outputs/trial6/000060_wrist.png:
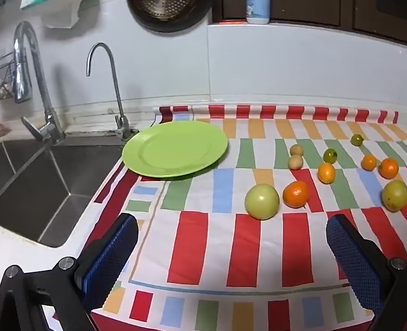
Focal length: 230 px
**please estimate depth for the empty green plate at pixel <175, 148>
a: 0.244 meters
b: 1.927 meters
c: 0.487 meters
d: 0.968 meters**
c

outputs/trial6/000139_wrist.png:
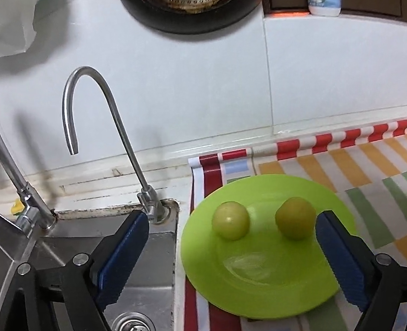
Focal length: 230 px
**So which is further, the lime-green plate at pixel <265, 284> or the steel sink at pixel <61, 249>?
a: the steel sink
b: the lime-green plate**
a

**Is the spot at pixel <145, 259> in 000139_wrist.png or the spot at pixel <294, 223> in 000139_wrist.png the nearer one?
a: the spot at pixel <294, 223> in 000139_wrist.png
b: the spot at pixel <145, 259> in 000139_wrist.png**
a

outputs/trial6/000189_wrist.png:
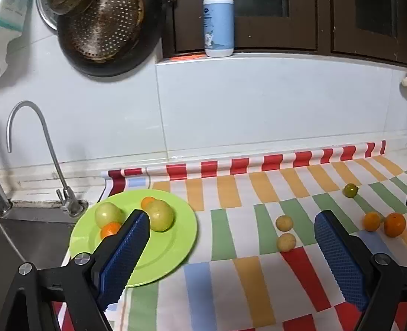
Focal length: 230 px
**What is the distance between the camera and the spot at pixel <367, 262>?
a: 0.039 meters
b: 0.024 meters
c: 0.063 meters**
c

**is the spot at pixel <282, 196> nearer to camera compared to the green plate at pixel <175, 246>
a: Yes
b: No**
b

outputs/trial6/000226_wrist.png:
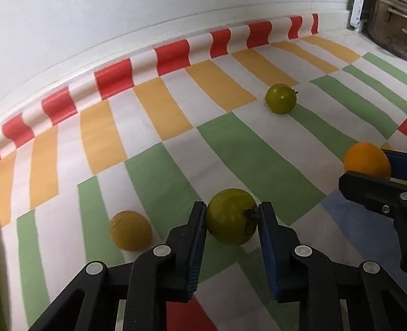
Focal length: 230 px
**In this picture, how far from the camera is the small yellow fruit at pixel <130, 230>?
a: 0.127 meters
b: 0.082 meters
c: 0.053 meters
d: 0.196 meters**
a

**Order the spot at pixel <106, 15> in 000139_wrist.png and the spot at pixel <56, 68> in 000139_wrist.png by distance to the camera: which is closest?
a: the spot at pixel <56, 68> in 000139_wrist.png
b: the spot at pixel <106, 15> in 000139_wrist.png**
b

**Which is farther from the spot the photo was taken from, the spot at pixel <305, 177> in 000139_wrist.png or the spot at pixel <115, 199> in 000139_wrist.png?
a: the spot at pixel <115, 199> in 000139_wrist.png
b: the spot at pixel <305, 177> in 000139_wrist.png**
a

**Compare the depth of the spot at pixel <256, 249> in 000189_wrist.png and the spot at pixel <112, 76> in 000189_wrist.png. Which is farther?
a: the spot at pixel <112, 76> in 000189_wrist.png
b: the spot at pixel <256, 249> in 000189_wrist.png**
a

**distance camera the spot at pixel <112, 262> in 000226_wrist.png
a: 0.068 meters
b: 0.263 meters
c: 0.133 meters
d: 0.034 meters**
c

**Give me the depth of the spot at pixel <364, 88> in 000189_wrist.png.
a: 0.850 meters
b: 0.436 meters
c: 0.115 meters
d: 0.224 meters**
b

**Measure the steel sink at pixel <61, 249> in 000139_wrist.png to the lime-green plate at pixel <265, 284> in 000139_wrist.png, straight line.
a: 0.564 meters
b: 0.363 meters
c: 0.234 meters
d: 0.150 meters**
b

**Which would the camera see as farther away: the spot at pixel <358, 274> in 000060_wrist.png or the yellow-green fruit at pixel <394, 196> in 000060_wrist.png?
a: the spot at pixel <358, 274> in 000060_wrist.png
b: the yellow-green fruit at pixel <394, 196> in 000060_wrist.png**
b

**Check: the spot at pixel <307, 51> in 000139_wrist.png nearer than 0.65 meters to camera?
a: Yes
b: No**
a

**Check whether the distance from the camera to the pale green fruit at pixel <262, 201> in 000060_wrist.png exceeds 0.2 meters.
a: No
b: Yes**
b

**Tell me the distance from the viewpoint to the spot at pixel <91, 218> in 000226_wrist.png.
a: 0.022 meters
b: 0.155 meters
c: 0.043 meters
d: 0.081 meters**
b

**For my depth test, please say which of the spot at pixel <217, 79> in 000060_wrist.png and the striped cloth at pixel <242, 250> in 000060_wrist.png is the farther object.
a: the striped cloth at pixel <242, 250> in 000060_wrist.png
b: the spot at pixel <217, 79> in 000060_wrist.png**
b

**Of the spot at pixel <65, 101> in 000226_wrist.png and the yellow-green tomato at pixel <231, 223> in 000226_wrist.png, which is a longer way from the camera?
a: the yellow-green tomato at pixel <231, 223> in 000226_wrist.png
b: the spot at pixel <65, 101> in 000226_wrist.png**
b

